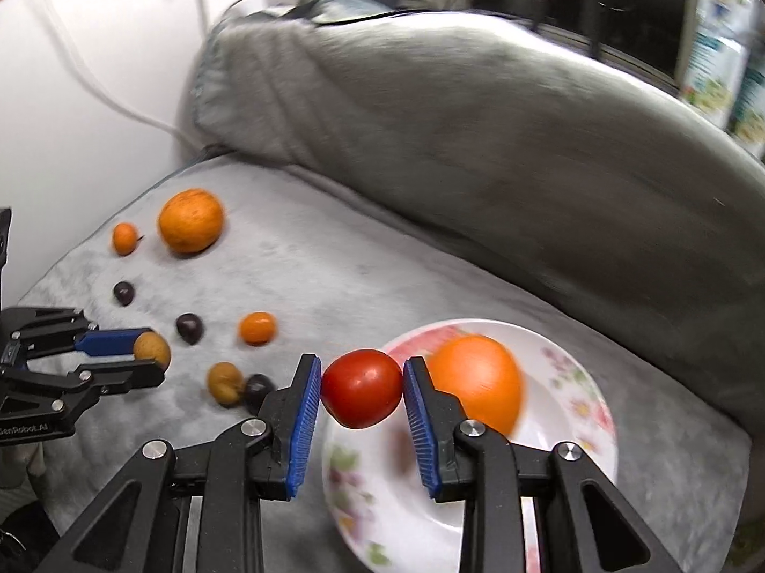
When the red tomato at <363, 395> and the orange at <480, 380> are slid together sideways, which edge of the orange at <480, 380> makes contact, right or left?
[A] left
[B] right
[A] left
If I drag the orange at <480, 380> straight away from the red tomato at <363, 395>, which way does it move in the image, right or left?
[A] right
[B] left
[A] right
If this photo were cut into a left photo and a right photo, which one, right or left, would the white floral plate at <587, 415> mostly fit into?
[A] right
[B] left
[A] right
